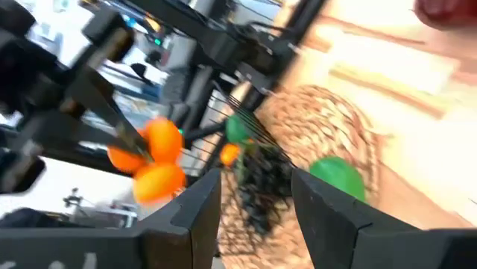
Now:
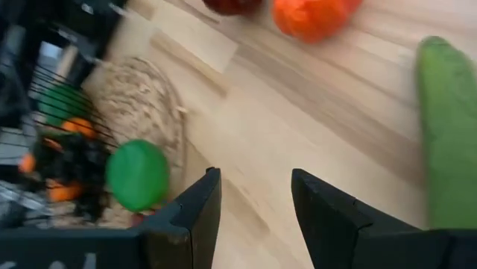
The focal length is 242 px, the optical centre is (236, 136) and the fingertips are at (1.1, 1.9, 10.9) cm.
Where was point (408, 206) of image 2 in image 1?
out of view
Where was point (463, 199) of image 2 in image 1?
out of view
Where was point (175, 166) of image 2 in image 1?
[368, 189]
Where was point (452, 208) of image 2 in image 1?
out of view
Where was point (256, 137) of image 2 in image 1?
out of view
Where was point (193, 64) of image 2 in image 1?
[389, 87]
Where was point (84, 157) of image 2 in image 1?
[278, 169]
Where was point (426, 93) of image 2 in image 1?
out of view
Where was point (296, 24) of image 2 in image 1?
out of view
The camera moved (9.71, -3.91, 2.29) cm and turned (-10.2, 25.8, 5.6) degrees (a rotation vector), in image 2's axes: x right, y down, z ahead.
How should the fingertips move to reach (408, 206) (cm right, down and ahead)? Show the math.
Same point in image 1: out of view, so can't triangulate
Depth ≈ 17.9 cm
Right of the camera ≈ 12.9 cm
Down from the camera ≈ 5.2 cm
From the fingertips = (right, down, depth) - fingertips = (12.9, 5.2, 17.9) - (1.1, 1.9, 10.9) = (11.8, 3.3, 7.0) cm
Would the fingertips close on that exact spot? no
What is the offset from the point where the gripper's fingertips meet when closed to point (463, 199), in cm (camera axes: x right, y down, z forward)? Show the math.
Same point in image 1: out of view, so can't triangulate
Depth ≈ 14.1 cm
Right of the camera ≈ 13.4 cm
Down from the camera ≈ 3.7 cm
From the fingertips = (right, down, depth) - fingertips = (13.4, 3.7, 14.1) - (1.1, 1.9, 10.9) = (12.3, 1.8, 3.2) cm
Would the fingertips close on that exact spot? no
